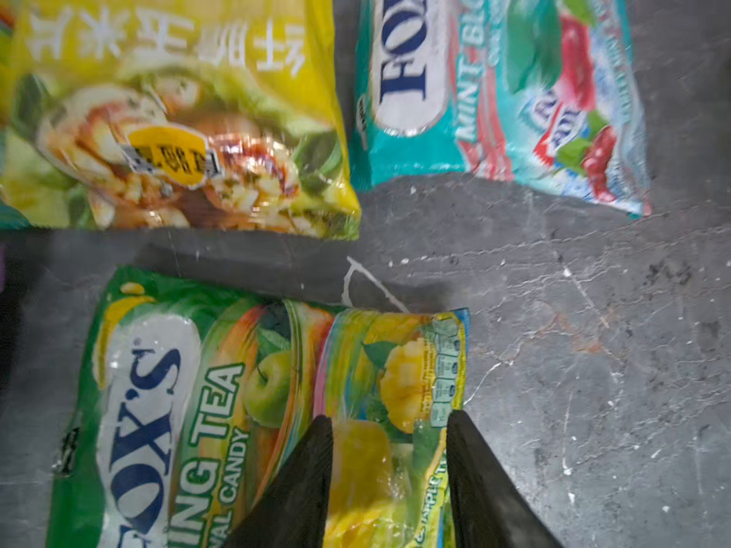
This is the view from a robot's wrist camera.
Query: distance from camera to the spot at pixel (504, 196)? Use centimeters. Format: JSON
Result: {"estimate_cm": 15.8}
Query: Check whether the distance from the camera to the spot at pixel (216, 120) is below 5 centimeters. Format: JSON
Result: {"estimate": false}
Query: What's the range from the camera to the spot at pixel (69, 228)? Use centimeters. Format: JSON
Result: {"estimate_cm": 14.5}
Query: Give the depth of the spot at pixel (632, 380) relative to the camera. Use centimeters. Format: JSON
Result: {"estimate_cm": 15.6}
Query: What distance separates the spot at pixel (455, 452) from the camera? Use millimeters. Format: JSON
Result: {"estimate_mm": 84}
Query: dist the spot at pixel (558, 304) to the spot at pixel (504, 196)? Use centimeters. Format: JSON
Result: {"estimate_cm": 6.2}
